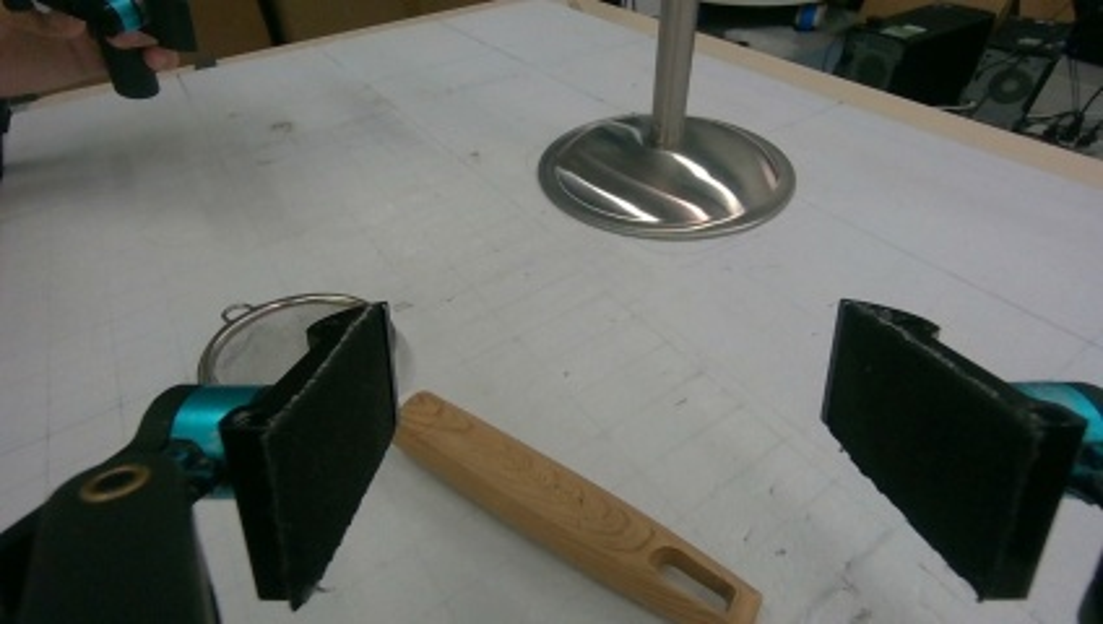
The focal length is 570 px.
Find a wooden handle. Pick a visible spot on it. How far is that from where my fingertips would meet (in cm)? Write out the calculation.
Where the fingertips would meet: at (595, 344), depth: about 11.2 cm
Wooden handle: at (560, 500), depth: about 16.0 cm
Ahead = object depth - fingertip depth = 16.0 - 11.2 = 4.8 cm
Right of the fingertips: about -0.6 cm
Down from the fingertips: about 4.7 cm
Straight-line distance = sqrt(ahead^2 + right^2 + down^2) = sqrt(4.8^2 + (-0.6)^2 + 4.7^2) = 6.7 cm
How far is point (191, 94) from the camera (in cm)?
45.7
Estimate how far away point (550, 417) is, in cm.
20.4
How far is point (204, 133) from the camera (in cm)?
40.0
